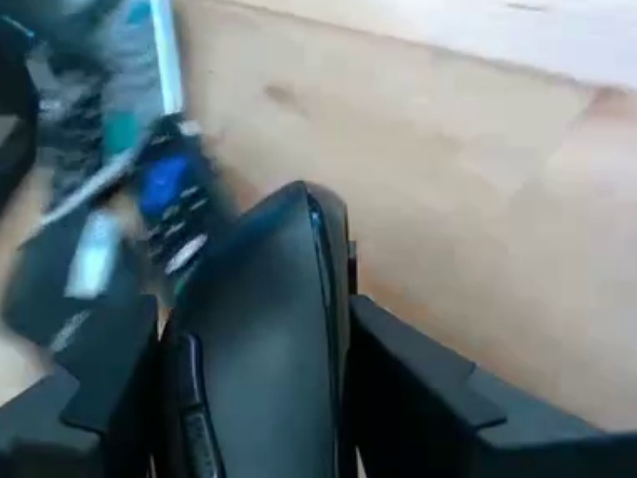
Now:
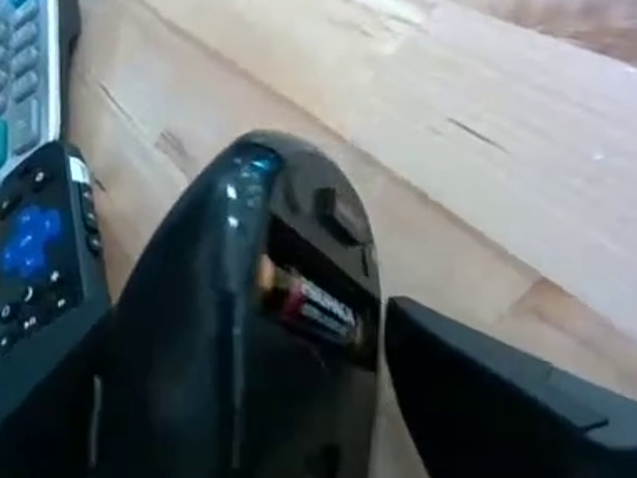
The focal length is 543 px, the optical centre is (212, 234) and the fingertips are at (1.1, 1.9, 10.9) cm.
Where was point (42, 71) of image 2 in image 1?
[158, 63]
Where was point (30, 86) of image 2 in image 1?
[151, 80]
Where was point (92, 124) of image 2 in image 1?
[205, 97]
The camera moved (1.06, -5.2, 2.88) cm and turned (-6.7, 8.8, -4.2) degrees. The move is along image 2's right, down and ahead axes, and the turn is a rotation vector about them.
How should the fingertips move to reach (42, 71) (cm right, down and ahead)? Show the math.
Same point in image 1: (158, 63)
Lens distortion: small
Corrected for the turn = (158, 63) rotated by (6.7, -8.8, 4.2) degrees = (83, -23)
Shift in y = -23 − 71 = -94 px
Pixels from centre = -23 − 234 = -257 px
Depth = (focal length × move down − pixels from centre × move ahead) / shift = (543 × (-5.2) − (-257) × 2.88) / (-94) = (-2823.6 − (-740.16)) / (-94) = -2083.44 / (-94) = 22.2 cm
Right of the camera = (x − centre x) × depth / focal length = (42 − 212) × 22.2 / 543 = -7.0 cm
Down from the camera = (y − centre y) × depth / focal length = (71 − 234) × 22.2 / 543 = -6.7 cm
Offset = (right, down, depth) − fingertips = (-7.0, -6.7, 22.2) − (1.1, 1.9, 10.9) = (-8.1, -8.6, 11.3) cm
If I closed now, would that point be between the fingertips? no
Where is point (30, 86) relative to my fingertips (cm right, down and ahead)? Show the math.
Same point in image 1: (151, 80)
Lens distortion: small
Corrected for the turn = (151, 80) rotated by (6.7, -8.8, 4.2) degrees = (75, -5)
Shift in y = -5 − 86 = -91 px
Pixels from centre = -5 − 234 = -239 px
Depth = (focal length × move down − pixels from centre × move ahead) / shift = (543 × (-5.2) − (-239) × 2.88) / (-91) = (-2823.6 − (-688.32)) / (-91) = -2135.28 / (-91) = 23.5 cm
Right of the camera = (x − centre x) × depth / focal length = (30 − 212) × 23.5 / 543 = -7.9 cm
Down from the camera = (y − centre y) × depth / focal length = (86 − 234) × 23.5 / 543 = -6.4 cm
Offset = (right, down, depth) − fingertips = (-7.9, -6.4, 23.5) − (1.1, 1.9, 10.9) = (-9.0, -8.3, 12.6) cm
If I closed now, would that point be between the fingertips? no
